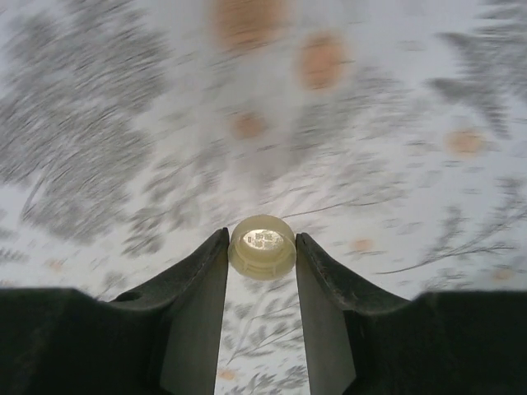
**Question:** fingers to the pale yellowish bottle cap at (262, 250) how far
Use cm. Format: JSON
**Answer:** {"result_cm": 1.1}

